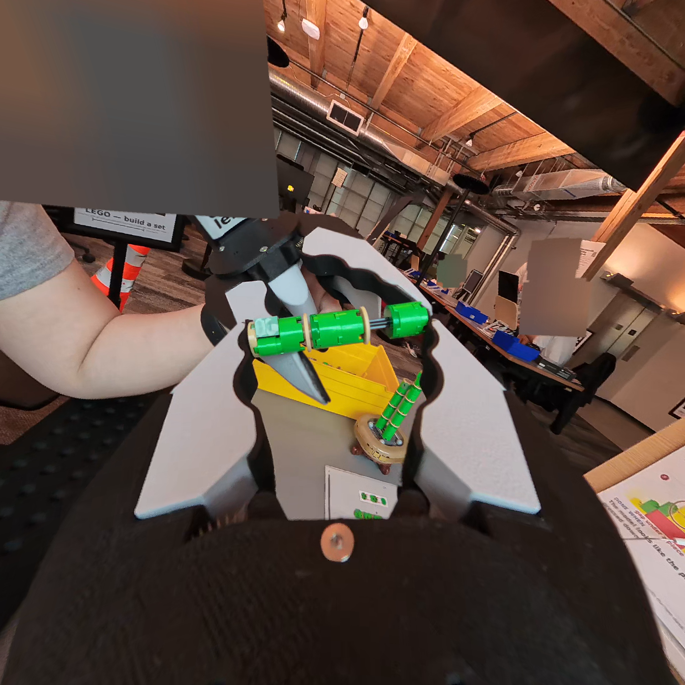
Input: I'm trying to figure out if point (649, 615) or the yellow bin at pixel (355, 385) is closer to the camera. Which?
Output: point (649, 615)
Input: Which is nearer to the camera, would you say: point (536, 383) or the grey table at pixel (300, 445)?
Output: the grey table at pixel (300, 445)
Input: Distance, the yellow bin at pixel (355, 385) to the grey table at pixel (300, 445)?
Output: about 0.147 m
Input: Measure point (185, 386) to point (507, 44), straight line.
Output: about 3.375 m
